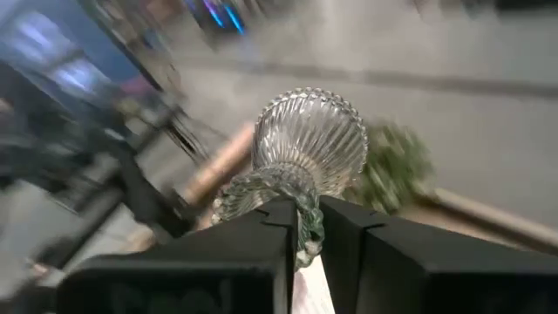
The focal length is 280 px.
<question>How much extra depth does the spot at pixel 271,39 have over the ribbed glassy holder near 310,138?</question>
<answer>421.6cm</answer>
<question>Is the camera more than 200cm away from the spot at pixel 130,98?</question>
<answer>Nope</answer>
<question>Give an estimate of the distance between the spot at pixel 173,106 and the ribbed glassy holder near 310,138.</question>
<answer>114.1cm</answer>
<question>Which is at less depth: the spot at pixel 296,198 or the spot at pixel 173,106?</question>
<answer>The spot at pixel 296,198</answer>
